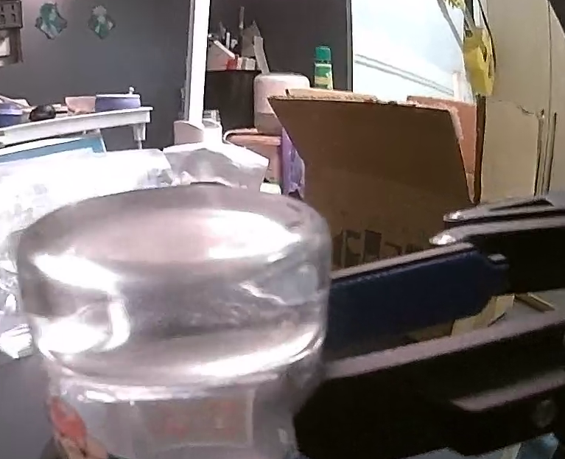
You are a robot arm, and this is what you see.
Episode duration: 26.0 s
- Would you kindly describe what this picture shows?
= A shiny clear container stands close to the camera beside dark gripper fingers, with an open cardboard box and assorted household items in the background.
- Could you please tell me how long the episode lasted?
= 26.0 s
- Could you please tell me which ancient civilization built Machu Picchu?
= The Inca
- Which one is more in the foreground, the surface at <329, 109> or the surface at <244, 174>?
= surface at <329, 109>
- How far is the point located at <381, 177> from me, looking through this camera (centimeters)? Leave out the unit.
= 31.2
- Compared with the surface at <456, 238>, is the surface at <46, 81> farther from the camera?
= yes
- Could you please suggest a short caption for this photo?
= Clear container beside a dark gripper
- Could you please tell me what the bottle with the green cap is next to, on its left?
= It is next to a pale, rounded container.
